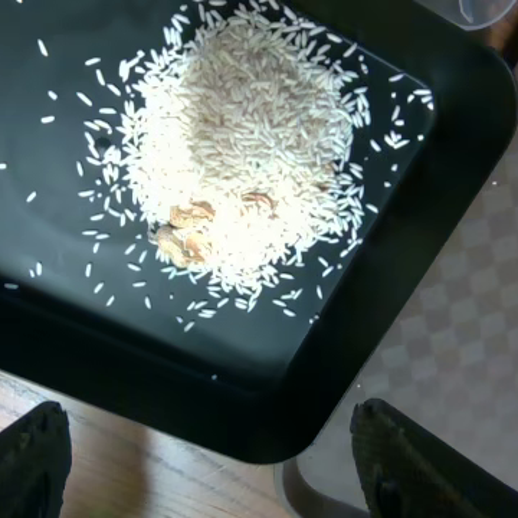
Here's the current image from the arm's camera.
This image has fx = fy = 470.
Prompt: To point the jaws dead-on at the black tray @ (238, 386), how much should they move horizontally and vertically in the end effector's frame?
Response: right by 1.6 cm, down by 9.1 cm

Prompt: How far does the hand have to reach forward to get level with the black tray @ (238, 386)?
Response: 11.6 cm

